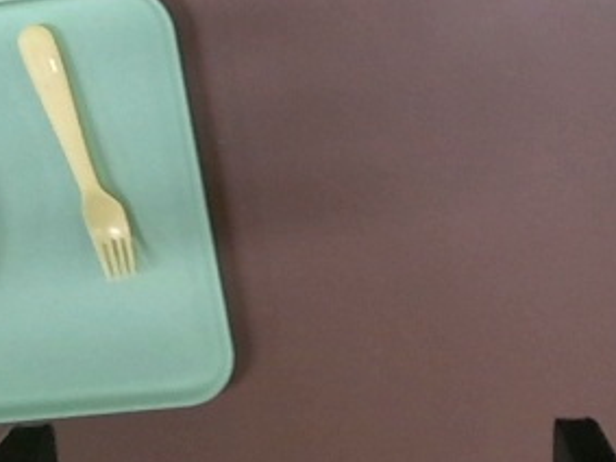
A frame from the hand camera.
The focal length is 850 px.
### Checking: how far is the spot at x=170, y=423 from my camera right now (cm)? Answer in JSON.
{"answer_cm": 57.4}

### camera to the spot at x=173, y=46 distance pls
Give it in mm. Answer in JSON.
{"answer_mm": 480}

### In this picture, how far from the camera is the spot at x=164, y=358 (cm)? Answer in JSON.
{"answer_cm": 55.4}

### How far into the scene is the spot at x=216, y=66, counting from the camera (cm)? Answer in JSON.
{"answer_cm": 49.0}

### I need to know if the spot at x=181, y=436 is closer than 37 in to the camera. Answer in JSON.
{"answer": true}

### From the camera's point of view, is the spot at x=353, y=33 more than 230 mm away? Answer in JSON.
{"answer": true}

